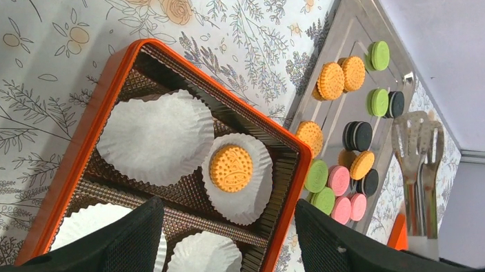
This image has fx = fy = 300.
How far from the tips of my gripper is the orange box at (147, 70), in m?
0.139 meters.
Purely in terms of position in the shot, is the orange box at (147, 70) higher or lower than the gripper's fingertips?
Higher.
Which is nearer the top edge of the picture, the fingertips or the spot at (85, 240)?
The fingertips.
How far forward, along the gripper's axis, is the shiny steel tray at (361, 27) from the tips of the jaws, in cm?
34.7 centimeters.
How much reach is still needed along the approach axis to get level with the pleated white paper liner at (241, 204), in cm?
9.0 centimeters.
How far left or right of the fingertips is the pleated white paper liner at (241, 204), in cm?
1.0 centimeters right.
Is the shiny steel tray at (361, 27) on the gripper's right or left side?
Right.
